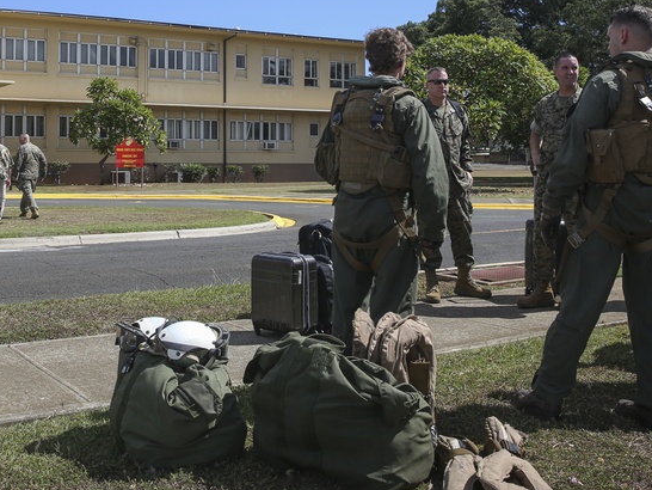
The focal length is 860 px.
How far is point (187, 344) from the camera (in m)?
3.94
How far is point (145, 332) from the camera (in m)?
4.04
